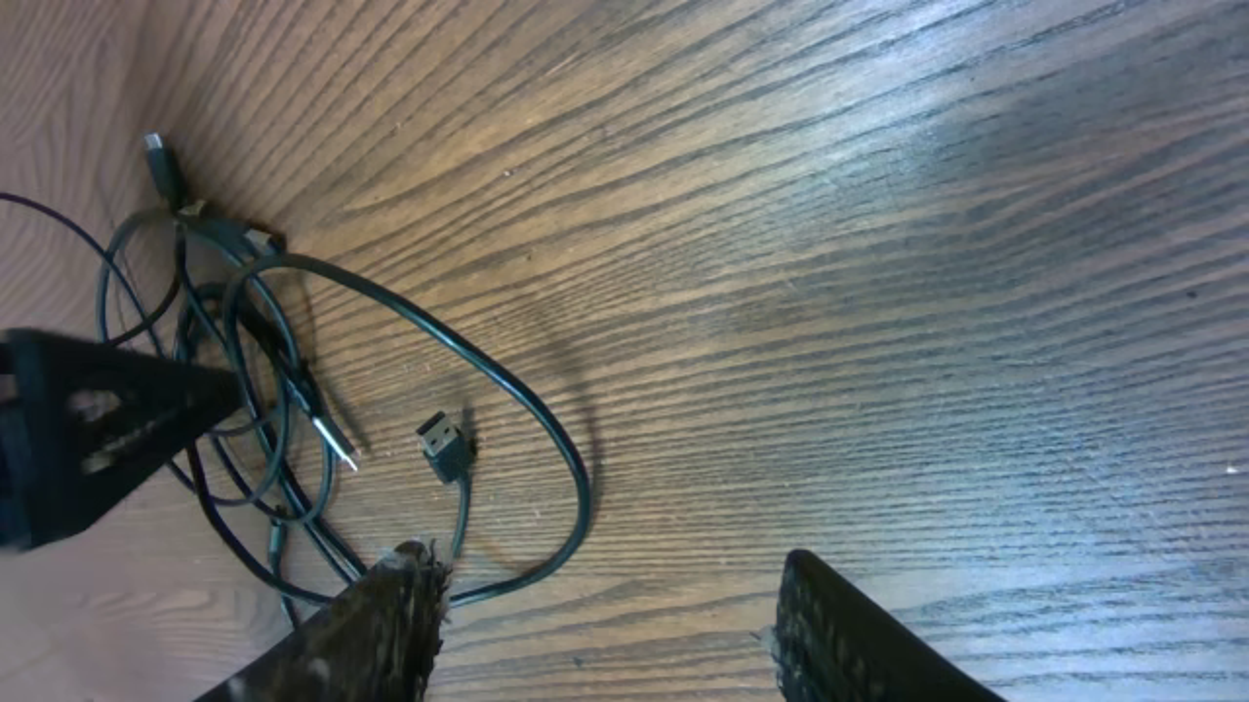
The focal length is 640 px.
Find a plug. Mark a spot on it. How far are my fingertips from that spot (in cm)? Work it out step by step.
Where the fingertips would meet: pixel (617, 580), depth ≈ 9.5 cm
Plug: pixel (443, 445), depth ≈ 23.5 cm
Ahead = object depth - fingertip depth = 23.5 - 9.5 = 14.0 cm
Right of the fingertips ≈ -6.5 cm
Down from the fingertips ≈ 0.1 cm
Straight-line distance = √(ahead² + right² + down²) = √(14.0² + (-6.5)² + 0.1²) = 15.4 cm
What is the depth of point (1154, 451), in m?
0.137
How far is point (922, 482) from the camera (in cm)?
16.4
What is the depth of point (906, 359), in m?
0.156
